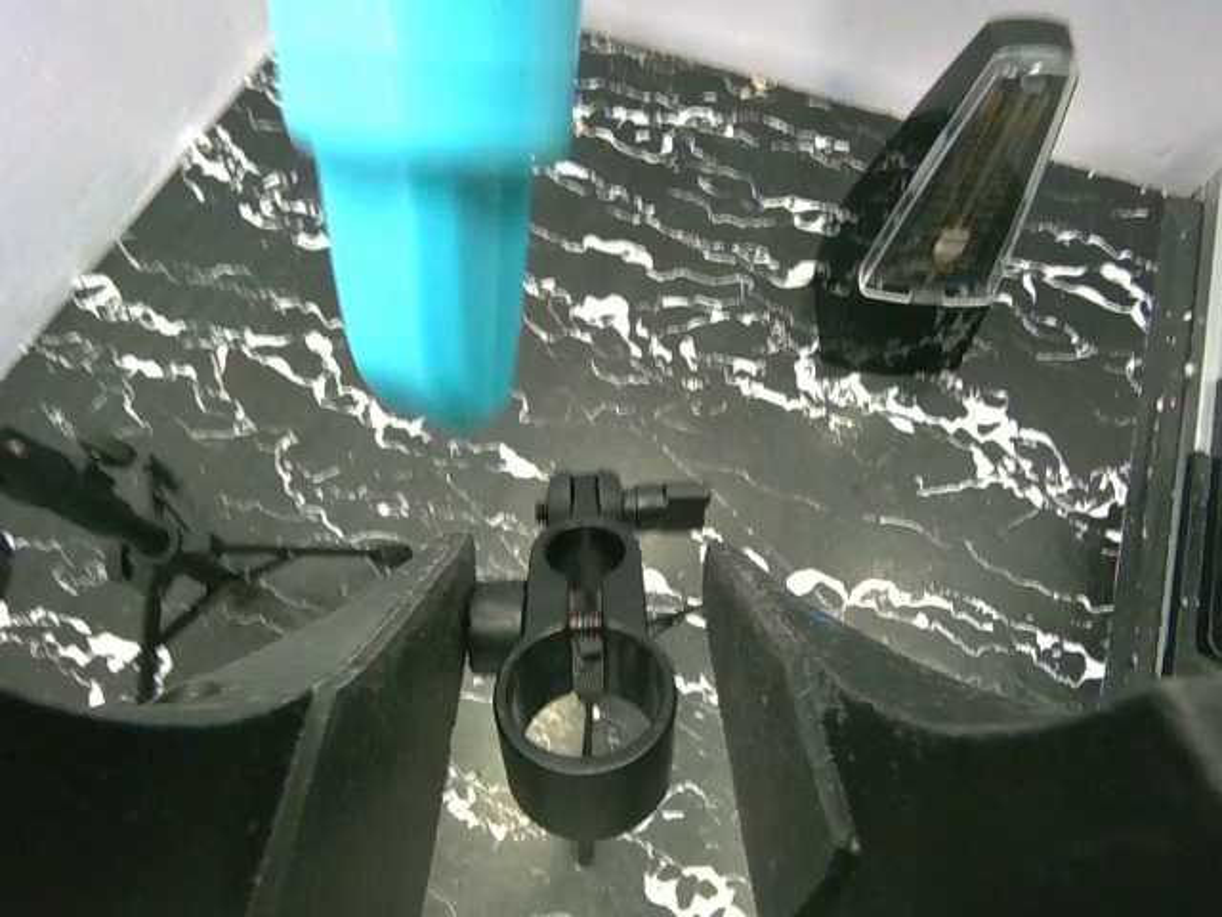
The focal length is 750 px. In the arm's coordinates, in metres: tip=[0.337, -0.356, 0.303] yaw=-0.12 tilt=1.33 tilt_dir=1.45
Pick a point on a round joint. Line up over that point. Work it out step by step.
Round joint: at (583, 797)
Where the gripper would land: (587, 555)
Error right in the image: about -0.001 m
Error up in the image: about -0.045 m
Image right, in the arm's axes = (cos(yaw), sin(yaw)) = (cos(-0.12), sin(-0.12)) = (0.993, -0.120)
Image up, in the arm's axes = (-sin(yaw), cos(yaw)) = (0.120, 0.993)
Move = error right * image right + error up * image up = -0.001 * (0.993, -0.120) + (-0.045) * (0.120, 0.993) = (-0.006, -0.045) m
New position = tip + move = (0.337, -0.356) + (-0.006, -0.045) = (0.331, -0.401) m
Length of the move = sqrt((-0.006)^2 + (-0.045)^2) = 0.045 m
Already lined up (within 0.02 m)? 0.045 >= 0.02, so no
